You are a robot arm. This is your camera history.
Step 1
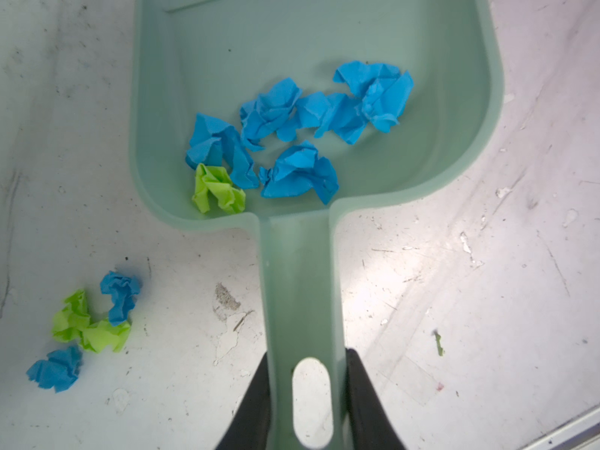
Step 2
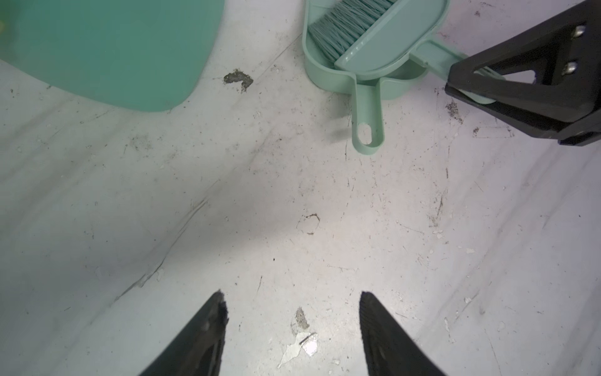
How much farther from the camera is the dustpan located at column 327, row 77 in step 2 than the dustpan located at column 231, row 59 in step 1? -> 0.083 metres.
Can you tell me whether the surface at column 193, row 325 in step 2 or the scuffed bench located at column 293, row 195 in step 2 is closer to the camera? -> The surface at column 193, row 325 in step 2.
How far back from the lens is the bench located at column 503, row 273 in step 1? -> 0.144 metres.
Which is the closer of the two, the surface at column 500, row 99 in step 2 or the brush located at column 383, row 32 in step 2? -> The surface at column 500, row 99 in step 2.
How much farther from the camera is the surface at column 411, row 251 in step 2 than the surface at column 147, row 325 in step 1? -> 0.052 metres.
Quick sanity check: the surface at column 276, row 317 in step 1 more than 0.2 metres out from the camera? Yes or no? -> No.
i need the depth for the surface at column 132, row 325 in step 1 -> 0.171 metres.
